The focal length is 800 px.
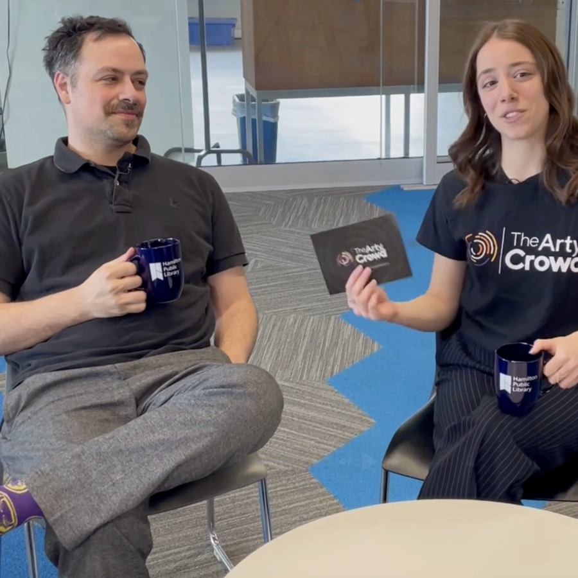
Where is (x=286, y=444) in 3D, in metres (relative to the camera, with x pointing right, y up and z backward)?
(-0.01, -0.50, -2.55)

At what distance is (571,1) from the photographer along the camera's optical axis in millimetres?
5367

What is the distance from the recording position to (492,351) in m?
1.72

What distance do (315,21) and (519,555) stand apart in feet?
14.8

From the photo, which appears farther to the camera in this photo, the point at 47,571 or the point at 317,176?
the point at 317,176

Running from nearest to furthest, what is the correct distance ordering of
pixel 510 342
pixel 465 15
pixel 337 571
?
1. pixel 337 571
2. pixel 510 342
3. pixel 465 15

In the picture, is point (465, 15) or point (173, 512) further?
point (465, 15)

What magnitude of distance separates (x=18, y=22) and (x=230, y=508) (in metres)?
3.89

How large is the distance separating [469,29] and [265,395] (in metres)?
4.27

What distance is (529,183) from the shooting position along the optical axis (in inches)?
67.8

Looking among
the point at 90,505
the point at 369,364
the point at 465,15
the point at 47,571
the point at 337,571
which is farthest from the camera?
the point at 465,15

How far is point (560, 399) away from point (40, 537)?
1404 mm

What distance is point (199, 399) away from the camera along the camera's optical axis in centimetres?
156

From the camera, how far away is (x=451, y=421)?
64.8 inches

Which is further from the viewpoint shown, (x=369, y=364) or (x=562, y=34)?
(x=562, y=34)

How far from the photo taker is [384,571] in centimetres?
111

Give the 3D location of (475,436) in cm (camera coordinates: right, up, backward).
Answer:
(36, -28, -152)

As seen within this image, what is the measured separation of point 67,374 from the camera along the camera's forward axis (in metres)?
1.66

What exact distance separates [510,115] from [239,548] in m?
1.27

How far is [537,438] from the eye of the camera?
1543 millimetres

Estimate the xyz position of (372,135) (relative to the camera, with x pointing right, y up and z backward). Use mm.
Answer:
(582, 1077, -5586)

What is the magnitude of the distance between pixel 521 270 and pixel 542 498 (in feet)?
1.57

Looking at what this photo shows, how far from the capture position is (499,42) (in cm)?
175
